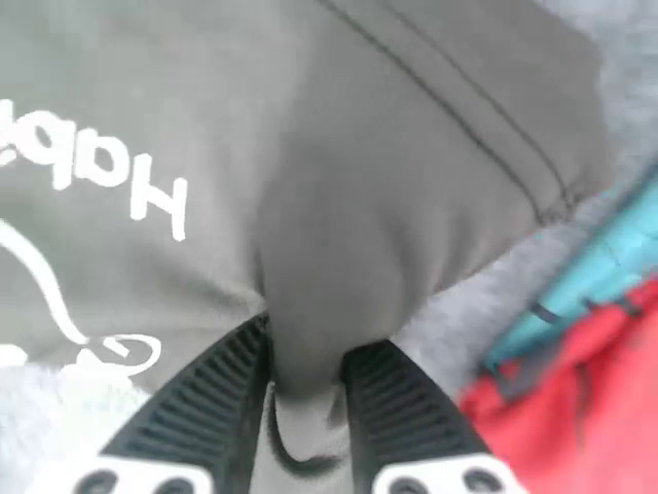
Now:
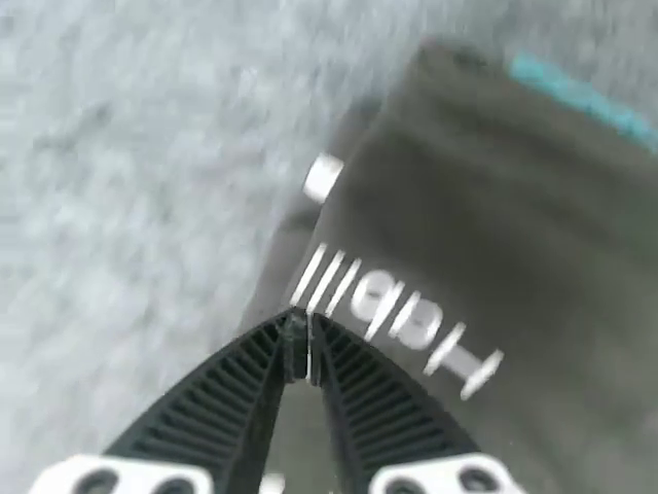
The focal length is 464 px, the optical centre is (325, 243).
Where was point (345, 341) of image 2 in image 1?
on the gripper
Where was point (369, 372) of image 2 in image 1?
on the gripper
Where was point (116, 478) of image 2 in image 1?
on the gripper
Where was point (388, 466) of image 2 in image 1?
on the gripper
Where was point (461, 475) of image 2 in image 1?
on the gripper
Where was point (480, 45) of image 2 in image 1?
out of view
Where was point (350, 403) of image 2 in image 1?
on the gripper
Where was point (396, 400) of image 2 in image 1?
on the gripper
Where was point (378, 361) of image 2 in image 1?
on the gripper
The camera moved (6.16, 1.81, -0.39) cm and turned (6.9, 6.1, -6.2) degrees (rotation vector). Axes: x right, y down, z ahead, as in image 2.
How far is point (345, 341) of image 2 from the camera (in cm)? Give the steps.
Same point in image 1: it moves with the camera, so can't triangulate
Depth by eye ≈ 11.8 cm
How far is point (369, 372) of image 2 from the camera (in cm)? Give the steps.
Same point in image 1: it moves with the camera, so can't triangulate
Depth by eye ≈ 10.5 cm
